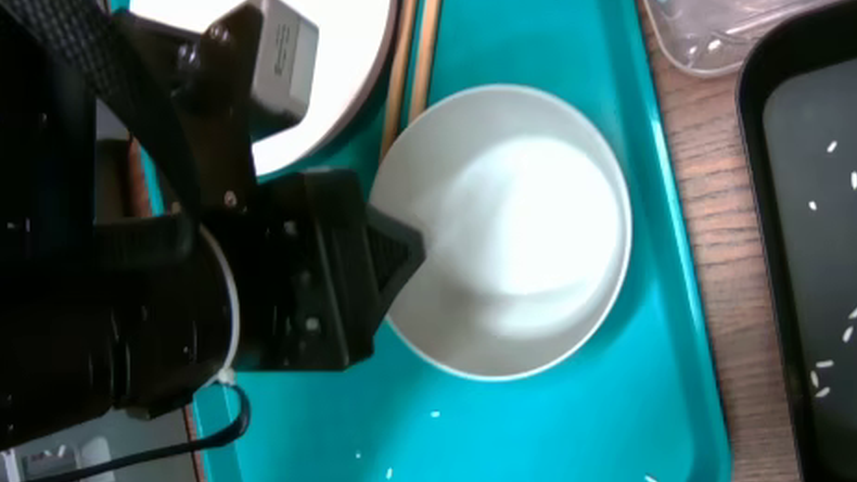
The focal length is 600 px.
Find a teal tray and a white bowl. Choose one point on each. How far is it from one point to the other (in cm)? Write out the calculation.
Teal tray: pixel (396, 442), depth ~ 32.9 cm
White bowl: pixel (498, 177), depth ~ 28.5 cm
Gap across the image ~ 14.5 cm
Depth gap = 32.9 - 28.5 = 4.4 cm
Straight-line distance = sqrt(gap across the image**2 + depth gap**2) = sqrt(14.5**2 + 4.4**2) = 15.2 cm
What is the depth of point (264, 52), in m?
0.199
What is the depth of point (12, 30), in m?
0.109
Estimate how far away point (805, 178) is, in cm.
24.1
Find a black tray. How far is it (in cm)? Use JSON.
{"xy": [828, 91], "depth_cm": 23.5}
